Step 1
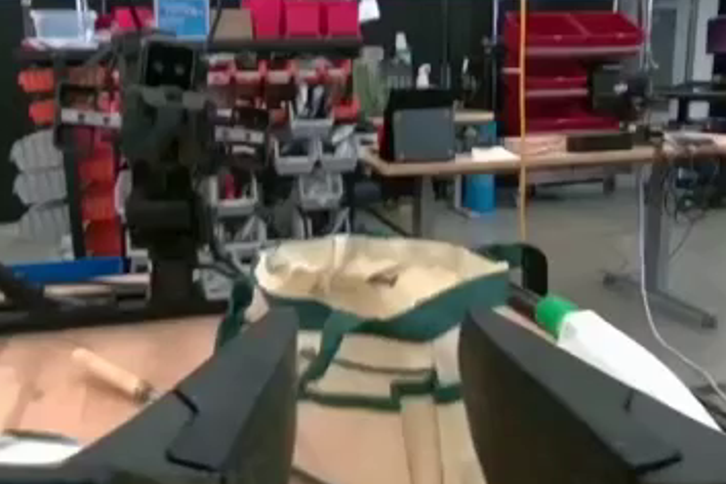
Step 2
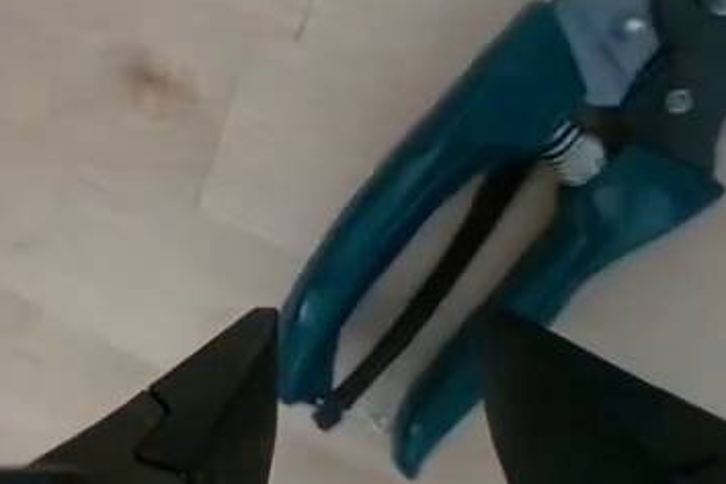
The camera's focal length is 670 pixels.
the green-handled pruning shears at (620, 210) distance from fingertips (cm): 5.7
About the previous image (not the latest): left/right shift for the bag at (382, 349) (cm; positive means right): 2.6
